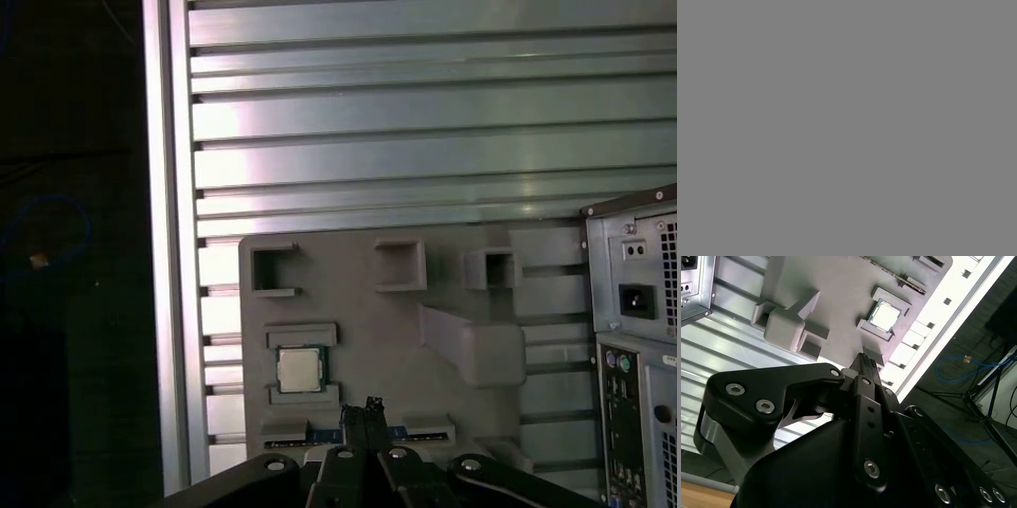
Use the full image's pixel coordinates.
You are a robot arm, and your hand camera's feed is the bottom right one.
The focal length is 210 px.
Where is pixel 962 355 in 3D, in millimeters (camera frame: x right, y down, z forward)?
(696, -155, 1258)

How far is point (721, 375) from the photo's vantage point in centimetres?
7.7

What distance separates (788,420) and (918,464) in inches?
2.38

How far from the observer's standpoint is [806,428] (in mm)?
443

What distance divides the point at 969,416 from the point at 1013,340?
2.244ft

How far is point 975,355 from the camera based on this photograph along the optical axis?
1.253m

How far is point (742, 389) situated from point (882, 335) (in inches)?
10.39

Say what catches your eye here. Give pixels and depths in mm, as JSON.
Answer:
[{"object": "cpu", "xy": [885, 314], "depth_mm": 293}]

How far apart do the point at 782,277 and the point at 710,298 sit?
11.2 centimetres

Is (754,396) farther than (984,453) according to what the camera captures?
No

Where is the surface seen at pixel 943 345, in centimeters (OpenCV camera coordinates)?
(15.5, -5.8, 33.6)

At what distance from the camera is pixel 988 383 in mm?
1238

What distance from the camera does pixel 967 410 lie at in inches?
57.34

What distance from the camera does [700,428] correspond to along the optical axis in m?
0.083

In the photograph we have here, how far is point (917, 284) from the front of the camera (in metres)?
0.261

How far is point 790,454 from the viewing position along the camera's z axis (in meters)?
0.064

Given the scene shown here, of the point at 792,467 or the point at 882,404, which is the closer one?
the point at 792,467

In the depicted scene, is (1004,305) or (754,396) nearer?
(754,396)
